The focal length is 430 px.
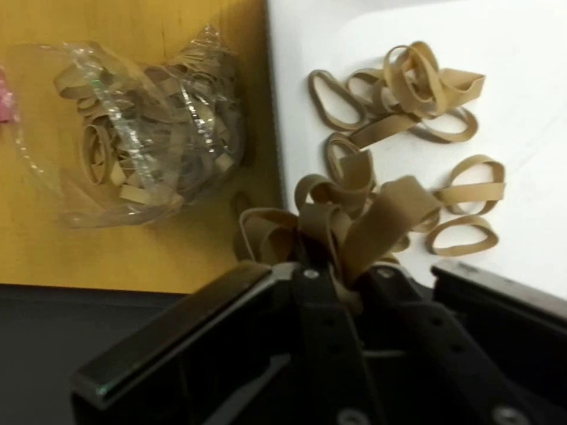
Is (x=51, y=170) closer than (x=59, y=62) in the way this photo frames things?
No

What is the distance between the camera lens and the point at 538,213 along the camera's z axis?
1.171 feet

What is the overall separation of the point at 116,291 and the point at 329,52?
1.500ft

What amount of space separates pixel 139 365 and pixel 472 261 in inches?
13.51

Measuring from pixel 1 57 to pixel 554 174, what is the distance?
1.847ft

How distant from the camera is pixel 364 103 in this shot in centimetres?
32.4

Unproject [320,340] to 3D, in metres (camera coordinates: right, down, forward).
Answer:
(0.008, 0.027, 0.091)

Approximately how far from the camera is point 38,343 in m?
0.581

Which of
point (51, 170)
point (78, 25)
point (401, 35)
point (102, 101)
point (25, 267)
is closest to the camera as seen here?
point (102, 101)

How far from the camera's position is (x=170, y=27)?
45.6cm

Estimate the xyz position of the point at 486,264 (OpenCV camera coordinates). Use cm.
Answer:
(16.9, 4.3, 37.5)

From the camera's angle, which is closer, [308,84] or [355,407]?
[355,407]

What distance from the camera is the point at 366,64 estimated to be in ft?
1.039

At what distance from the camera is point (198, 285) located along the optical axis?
590mm

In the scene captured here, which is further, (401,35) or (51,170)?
(51,170)

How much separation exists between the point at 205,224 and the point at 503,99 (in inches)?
14.03

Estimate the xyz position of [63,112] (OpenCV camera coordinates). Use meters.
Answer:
(-0.262, -0.120, 0.499)

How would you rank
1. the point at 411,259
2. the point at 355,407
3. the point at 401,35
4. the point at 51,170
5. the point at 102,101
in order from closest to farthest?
1. the point at 355,407
2. the point at 102,101
3. the point at 401,35
4. the point at 411,259
5. the point at 51,170

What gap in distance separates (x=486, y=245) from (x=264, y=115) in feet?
0.859

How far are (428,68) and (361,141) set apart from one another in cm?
6.7

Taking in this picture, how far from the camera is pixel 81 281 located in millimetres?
598

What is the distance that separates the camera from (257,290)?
0.118m

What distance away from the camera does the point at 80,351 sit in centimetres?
58.1
